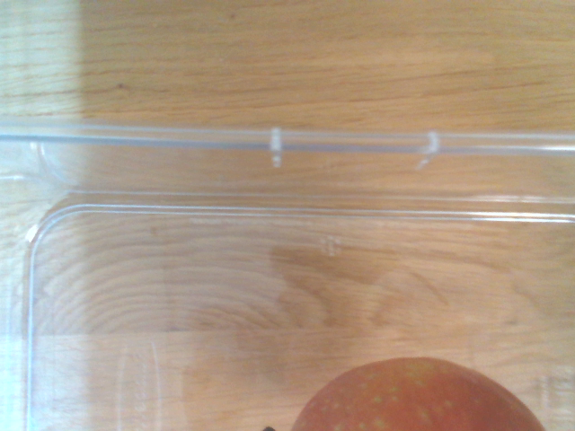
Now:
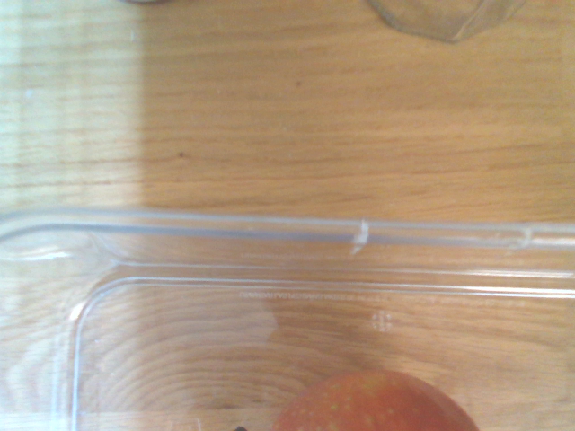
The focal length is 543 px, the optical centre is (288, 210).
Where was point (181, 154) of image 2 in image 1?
[120, 86]
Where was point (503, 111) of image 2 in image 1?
[436, 39]
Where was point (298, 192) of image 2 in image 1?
[236, 122]
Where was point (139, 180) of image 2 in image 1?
[80, 111]
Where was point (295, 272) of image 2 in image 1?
[234, 199]
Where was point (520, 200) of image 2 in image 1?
[453, 125]
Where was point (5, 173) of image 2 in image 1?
out of view
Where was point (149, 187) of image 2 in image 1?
[90, 118]
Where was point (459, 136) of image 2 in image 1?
[393, 65]
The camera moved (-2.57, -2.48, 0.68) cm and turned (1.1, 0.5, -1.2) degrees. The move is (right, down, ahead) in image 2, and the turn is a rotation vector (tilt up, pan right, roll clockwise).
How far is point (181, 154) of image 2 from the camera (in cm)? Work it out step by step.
Same point in image 1: (120, 86)
Lens distortion: small
Corrected for the turn = (120, 86) rotated by (-1.1, -0.5, 1.2) degrees = (118, 93)
Disparity in x = 118 - 181 = -63 px
Pixels from centre = 118 - 288 = -170 px
Depth = (focal length · move right - pixels from centre · move ahead) / disparity = (543 · (-2.57) - (-170) · 0.68) / (-63) = (-1395.51 - (-115.6)) / (-63) = -1279.91 / (-63) = 20.3 cm
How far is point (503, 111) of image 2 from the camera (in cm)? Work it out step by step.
Same point in image 1: (436, 39)
Lens distortion: small
Corrected for the turn = (436, 39) rotated by (-1.1, -0.5, 1.2) degrees = (433, 54)
Disparity in x = 433 - 503 = -70 px
Pixels from centre = 433 - 288 = 145 px
Depth = (focal length · move right - pixels from centre · move ahead) / disparity = (543 · (-2.57) - 145 · 0.68) / (-70) = (-1395.51 - 98.6) / (-70) = -1494.11 / (-70) = 21.3 cm
